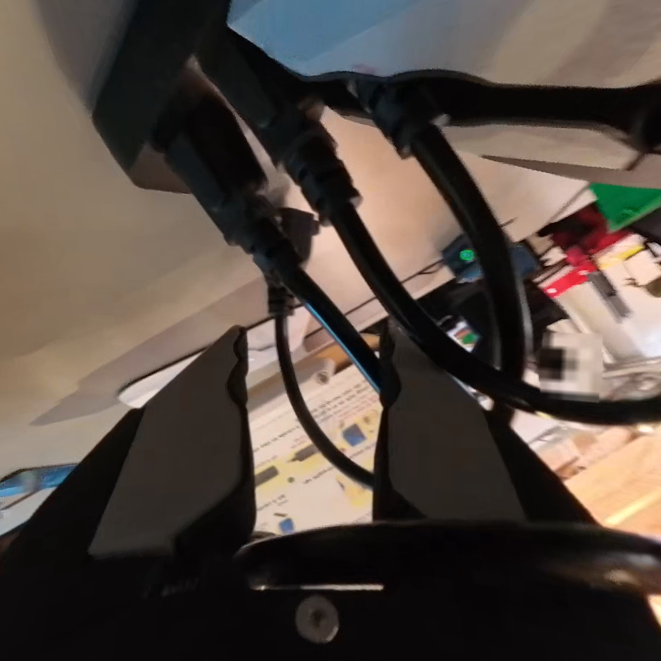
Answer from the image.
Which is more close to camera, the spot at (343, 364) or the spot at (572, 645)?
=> spot at (572, 645)
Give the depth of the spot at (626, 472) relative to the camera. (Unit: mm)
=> 4742
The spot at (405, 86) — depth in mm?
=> 97
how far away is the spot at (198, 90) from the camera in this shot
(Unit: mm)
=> 115
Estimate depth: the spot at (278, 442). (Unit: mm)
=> 336
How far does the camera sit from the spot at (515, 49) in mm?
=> 73
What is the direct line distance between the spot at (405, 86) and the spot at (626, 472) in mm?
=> 6269
